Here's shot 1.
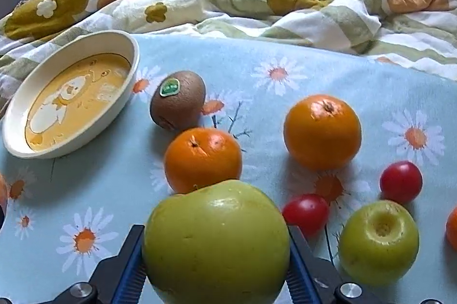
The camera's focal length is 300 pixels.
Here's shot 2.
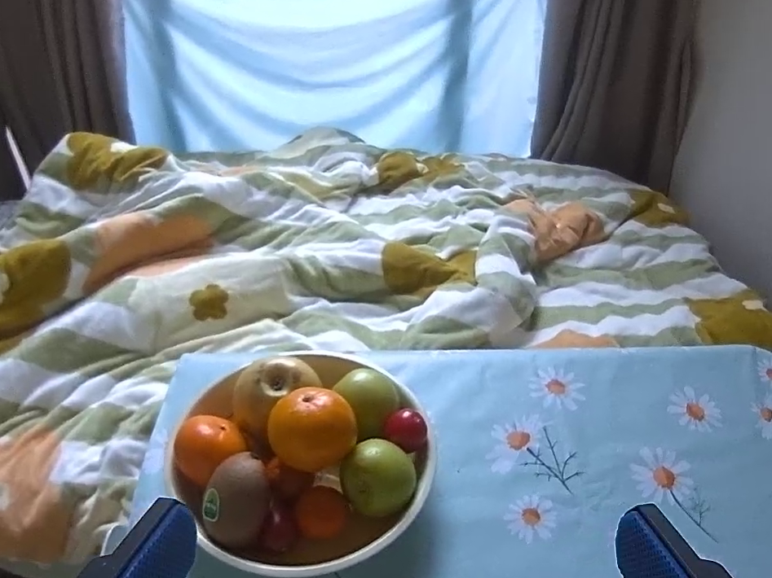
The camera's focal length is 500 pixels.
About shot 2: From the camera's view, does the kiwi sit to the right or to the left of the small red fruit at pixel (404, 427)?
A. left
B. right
A
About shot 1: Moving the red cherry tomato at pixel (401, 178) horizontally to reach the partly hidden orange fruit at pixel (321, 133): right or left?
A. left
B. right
A
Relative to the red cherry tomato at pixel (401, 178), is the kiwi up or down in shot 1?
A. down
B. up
B
